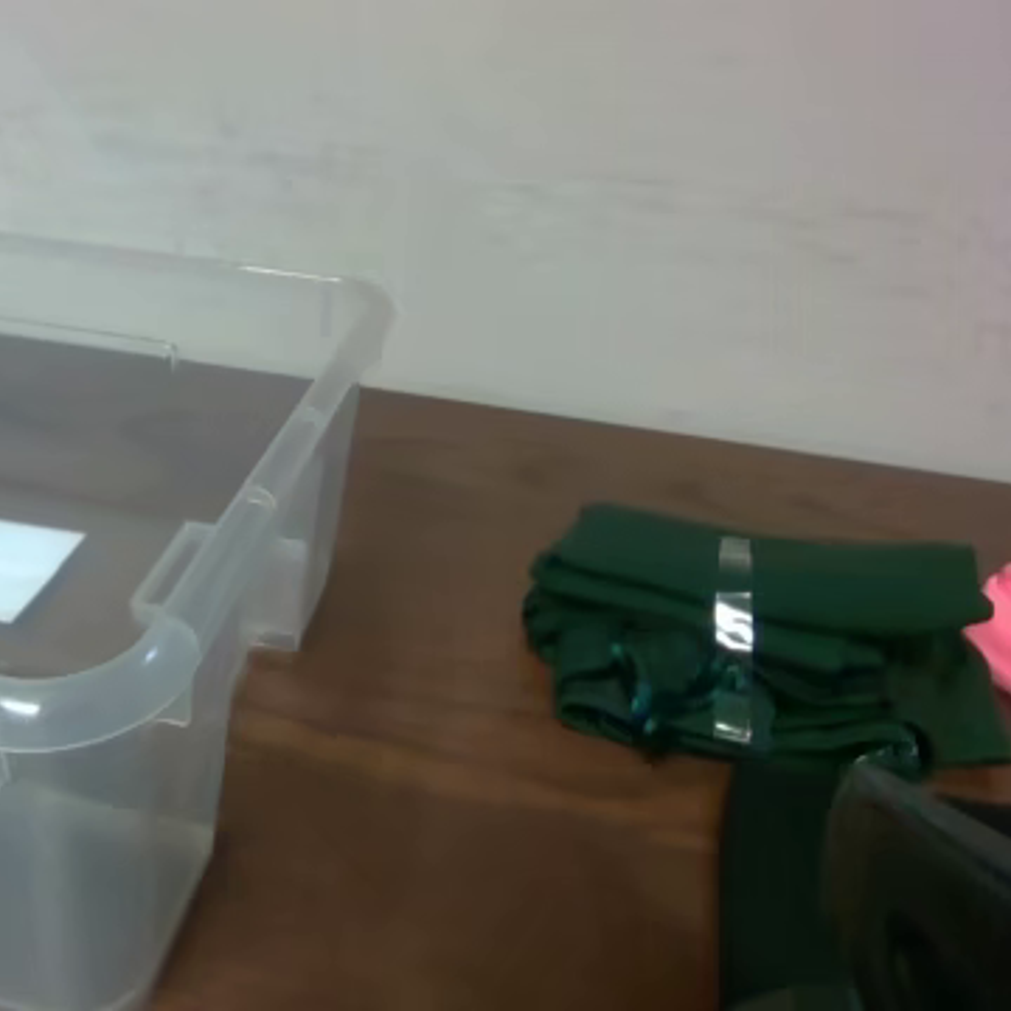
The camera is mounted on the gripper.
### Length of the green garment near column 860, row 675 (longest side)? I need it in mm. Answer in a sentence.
The true length of the green garment near column 860, row 675, not its pixel size, is 183 mm.

